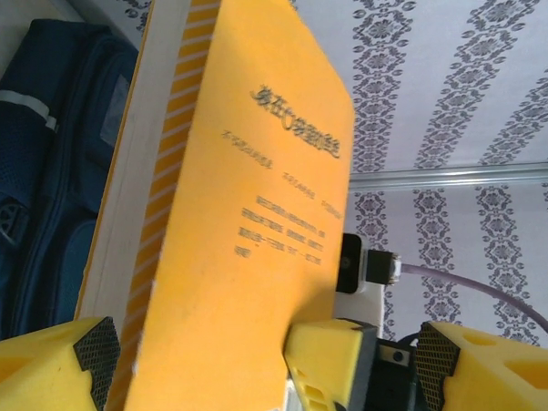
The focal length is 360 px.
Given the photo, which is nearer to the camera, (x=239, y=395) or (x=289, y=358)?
(x=239, y=395)

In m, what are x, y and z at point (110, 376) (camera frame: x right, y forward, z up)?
(-0.042, 0.090, -0.044)

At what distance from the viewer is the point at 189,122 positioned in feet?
0.366

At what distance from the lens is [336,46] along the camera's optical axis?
47.9cm

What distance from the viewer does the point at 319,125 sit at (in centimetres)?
18.2

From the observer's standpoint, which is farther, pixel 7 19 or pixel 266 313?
pixel 7 19

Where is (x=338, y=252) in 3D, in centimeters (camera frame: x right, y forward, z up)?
(3.7, 20.7, -2.7)

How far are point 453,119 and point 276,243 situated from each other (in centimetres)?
61.2

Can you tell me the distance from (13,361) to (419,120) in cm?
68.5

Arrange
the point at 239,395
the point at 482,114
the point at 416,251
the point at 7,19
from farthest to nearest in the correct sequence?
1. the point at 416,251
2. the point at 482,114
3. the point at 7,19
4. the point at 239,395

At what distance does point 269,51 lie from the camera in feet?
0.476

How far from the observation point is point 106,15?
42.5 centimetres

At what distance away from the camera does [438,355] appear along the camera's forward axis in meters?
0.085

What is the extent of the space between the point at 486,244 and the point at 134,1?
0.797 metres

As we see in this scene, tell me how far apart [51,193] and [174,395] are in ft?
0.842

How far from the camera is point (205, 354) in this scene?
0.381 feet

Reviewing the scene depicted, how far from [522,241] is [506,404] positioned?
2.839 feet

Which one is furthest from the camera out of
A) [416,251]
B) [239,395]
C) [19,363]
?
[416,251]

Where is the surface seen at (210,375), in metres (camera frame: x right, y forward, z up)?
(-0.021, 0.119, -0.057)

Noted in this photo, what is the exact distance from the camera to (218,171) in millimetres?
120

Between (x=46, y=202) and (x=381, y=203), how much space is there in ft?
2.383

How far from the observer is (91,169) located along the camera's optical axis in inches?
13.07

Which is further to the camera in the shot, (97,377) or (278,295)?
(278,295)
